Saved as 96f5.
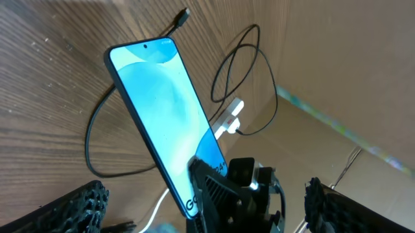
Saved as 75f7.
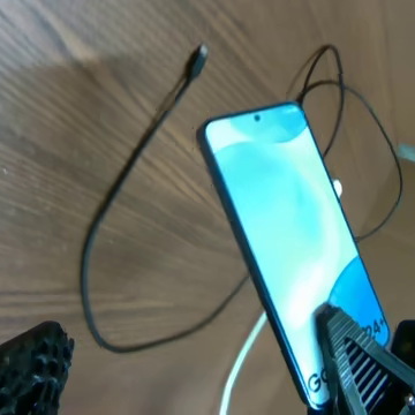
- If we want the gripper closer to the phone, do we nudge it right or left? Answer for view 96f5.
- left
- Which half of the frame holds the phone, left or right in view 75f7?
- right
